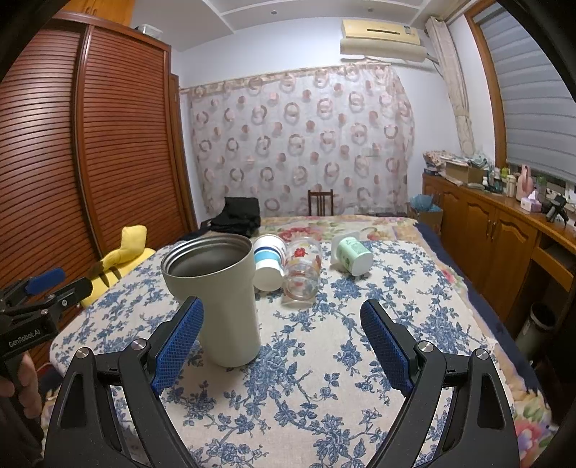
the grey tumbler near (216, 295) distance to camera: 6.6 in.
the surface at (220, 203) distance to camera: 91.5 in.
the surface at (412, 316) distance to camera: 10.0 in.
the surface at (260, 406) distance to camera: 6.6 in.
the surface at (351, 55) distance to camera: 59.8 in.
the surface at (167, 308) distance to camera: 12.6 in.
